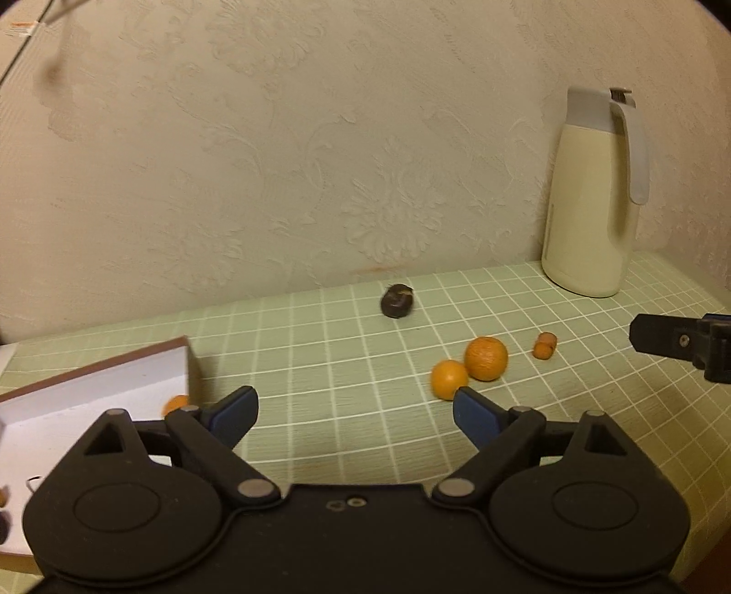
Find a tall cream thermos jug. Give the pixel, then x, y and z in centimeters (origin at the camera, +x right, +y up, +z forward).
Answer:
(590, 201), at (27.2, 12.9, 32.0)

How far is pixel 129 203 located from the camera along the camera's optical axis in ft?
1.162

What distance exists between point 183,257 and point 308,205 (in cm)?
18.2

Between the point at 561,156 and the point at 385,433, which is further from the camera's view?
the point at 561,156

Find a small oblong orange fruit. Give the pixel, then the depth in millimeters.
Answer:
(545, 345), 290 millimeters

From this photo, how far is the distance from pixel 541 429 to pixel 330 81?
1.295 feet

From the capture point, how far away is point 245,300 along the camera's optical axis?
1.406 ft

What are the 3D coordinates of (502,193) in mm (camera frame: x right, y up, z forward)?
(201, 164, 429)

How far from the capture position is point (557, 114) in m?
0.369

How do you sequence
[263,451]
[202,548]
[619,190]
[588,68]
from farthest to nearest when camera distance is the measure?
[588,68], [619,190], [263,451], [202,548]

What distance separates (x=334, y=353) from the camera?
334 millimetres

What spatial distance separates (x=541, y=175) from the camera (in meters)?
0.419

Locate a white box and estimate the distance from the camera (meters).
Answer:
(87, 407), 0.269 meters

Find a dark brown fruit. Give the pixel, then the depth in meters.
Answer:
(398, 300), 0.367 meters

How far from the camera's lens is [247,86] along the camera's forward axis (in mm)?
314

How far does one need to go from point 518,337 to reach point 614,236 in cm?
18.7

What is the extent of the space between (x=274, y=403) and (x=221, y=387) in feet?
0.199

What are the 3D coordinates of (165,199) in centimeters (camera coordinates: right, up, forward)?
(-24.6, 14.1, 36.4)

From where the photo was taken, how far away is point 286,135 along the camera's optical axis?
35.4cm

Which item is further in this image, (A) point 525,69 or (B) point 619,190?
(A) point 525,69

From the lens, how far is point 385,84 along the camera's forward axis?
0.336 m
